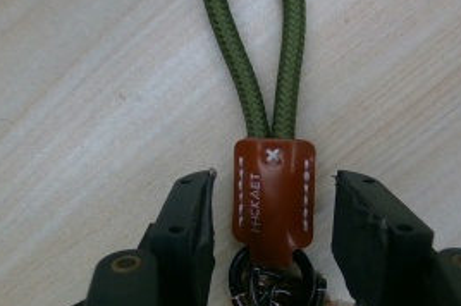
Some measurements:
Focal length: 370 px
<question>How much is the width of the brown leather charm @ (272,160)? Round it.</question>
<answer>1 inch.</answer>
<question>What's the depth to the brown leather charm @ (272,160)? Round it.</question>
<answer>4 inches.</answer>
